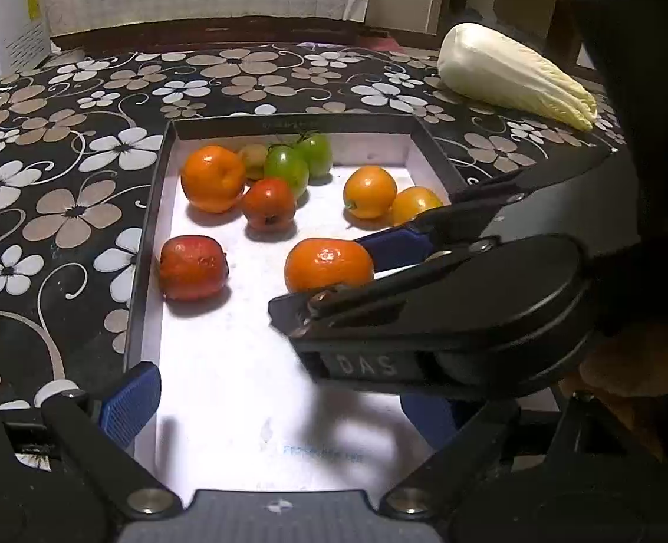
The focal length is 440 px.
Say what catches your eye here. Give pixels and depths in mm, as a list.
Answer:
- pale cabbage (512,73): 409 mm

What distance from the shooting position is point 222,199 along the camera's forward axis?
246 millimetres

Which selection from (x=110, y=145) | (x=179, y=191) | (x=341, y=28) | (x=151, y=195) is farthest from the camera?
(x=341, y=28)

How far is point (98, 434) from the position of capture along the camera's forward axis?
0.075 meters

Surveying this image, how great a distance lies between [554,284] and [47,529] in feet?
0.330

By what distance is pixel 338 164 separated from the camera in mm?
312

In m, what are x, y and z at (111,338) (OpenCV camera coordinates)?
(-0.108, 0.033, 0.194)

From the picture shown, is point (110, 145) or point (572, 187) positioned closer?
point (572, 187)

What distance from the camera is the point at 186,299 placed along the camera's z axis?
204mm

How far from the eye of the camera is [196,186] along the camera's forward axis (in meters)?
0.238

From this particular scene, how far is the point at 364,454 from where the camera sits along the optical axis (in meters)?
0.170

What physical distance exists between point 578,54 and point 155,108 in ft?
9.157

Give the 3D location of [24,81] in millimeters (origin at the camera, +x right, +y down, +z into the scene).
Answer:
(-366, -233, 398)

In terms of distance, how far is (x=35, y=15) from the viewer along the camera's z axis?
1384 mm

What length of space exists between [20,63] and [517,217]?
2.019 meters

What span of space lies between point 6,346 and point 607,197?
262 mm

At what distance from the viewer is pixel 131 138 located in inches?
12.62

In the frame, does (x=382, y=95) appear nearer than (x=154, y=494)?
No
